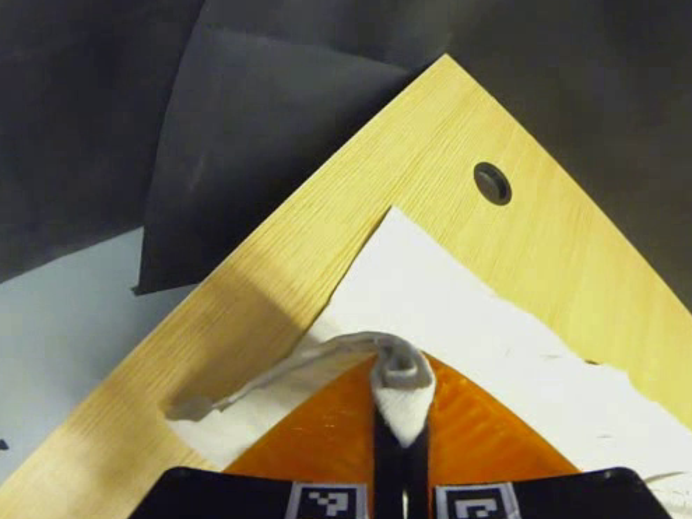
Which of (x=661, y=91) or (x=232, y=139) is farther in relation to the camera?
(x=232, y=139)

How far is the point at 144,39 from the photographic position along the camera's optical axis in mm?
448

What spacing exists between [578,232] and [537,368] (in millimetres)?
247

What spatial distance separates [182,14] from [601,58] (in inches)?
20.18

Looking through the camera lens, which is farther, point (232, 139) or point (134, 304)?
point (134, 304)

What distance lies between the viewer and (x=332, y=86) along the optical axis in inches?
22.78

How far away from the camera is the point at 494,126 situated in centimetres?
54.8

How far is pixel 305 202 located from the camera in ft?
1.232

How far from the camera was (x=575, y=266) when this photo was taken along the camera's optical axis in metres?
0.529

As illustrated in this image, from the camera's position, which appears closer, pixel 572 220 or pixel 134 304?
pixel 572 220

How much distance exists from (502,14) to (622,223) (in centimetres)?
39.7

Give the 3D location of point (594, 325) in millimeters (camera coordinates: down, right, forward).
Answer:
(110, 311, 507)

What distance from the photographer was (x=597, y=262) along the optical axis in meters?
0.558

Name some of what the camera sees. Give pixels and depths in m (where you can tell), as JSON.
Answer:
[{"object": "wooden table", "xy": [403, 154], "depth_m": 0.449}, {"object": "white trousers", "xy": [487, 336], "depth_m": 0.413}, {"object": "pale floor", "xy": [25, 322]}]

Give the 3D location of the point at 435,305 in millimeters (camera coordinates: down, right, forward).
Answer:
(49, 79, 396)

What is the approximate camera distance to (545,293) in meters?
0.482

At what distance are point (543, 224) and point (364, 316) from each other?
0.302m

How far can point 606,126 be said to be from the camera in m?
0.477
